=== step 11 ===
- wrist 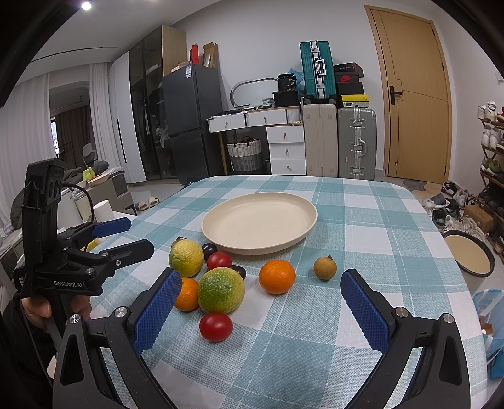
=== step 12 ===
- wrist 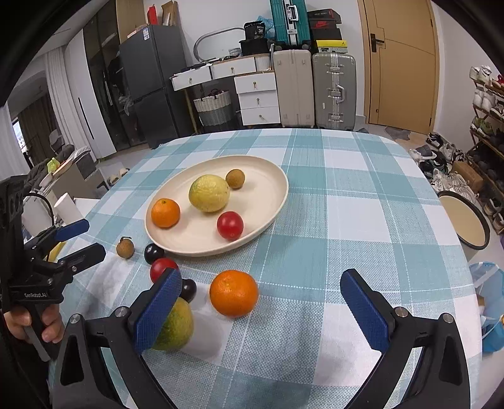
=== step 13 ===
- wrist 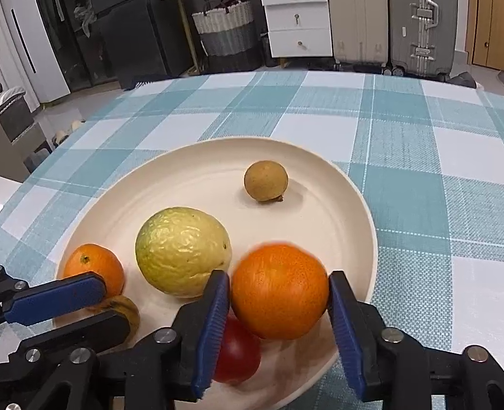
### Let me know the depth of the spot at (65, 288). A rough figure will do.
5 inches

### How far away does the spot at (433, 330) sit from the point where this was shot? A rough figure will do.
5 inches

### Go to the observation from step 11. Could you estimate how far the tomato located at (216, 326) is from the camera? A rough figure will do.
7 inches

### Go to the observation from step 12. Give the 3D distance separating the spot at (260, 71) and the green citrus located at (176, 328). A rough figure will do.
75 inches

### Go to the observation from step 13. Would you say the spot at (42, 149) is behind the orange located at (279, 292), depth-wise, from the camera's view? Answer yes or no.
Yes

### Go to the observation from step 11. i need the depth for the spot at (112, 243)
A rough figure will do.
15 inches

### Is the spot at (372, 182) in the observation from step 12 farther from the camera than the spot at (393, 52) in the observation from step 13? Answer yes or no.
No

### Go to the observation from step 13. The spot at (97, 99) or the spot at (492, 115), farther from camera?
The spot at (97, 99)

